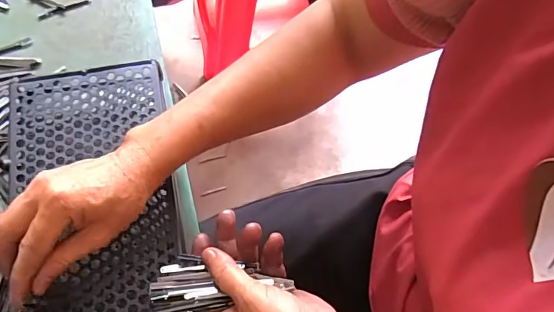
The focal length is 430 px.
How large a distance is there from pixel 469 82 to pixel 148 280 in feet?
0.902

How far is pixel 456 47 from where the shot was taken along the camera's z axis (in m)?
0.287

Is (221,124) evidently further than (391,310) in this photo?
No

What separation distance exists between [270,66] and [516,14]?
16.9cm

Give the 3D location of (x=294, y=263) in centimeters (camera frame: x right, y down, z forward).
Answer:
(1.8, 11.5, 45.6)

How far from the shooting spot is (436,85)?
312 millimetres

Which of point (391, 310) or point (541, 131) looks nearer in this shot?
point (541, 131)

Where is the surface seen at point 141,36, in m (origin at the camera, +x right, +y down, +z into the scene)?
(-0.167, -0.146, 0.520)

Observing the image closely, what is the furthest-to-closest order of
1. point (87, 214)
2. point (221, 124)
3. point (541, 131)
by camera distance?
1. point (221, 124)
2. point (87, 214)
3. point (541, 131)

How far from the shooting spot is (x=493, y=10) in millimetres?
260

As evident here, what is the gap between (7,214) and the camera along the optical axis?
277 millimetres

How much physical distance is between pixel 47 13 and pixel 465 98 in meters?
0.491

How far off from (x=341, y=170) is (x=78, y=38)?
31.75 inches

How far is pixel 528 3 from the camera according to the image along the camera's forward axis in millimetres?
243

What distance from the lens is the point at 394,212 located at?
1.428 ft

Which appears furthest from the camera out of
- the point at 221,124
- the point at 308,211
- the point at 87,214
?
the point at 308,211

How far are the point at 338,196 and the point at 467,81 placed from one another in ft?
0.776

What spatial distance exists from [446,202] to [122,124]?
0.283 metres

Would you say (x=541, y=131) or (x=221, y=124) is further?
(x=221, y=124)

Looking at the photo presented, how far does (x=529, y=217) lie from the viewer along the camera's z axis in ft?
0.820

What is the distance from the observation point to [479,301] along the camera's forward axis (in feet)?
0.859

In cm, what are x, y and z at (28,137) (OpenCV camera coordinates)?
(-23.2, -1.7, 37.7)

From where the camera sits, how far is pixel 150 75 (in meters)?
0.422
